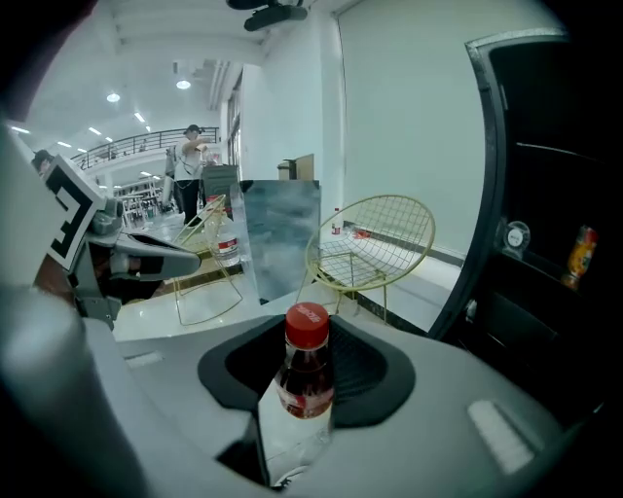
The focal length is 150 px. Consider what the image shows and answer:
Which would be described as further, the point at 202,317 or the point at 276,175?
the point at 276,175

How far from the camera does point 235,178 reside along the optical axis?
181.0 cm

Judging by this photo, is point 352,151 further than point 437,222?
Yes

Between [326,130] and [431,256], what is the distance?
1069 mm

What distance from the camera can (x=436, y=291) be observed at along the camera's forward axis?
1.760 feet

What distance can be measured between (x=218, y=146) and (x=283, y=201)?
5336 mm

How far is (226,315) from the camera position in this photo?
0.86 m

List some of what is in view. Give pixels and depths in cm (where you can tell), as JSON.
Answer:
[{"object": "can", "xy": [581, 255]}, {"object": "person", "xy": [190, 160], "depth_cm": 150.2}, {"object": "yellow wire chair", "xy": [375, 243]}, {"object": "soda bottle", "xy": [308, 381]}]

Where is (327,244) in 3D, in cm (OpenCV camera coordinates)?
(13.3, -0.4, 106.5)

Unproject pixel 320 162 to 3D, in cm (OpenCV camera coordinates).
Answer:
(8.0, -58.3, 95.8)

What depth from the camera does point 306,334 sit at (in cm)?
9.1

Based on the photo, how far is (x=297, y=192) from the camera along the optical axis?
872 mm

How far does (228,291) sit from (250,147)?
2.07 metres

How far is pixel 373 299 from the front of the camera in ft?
2.82

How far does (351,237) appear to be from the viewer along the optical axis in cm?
102.9

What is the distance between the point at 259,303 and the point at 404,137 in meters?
1.42

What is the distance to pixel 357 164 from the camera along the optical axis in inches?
37.69

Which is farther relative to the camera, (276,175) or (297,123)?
(276,175)
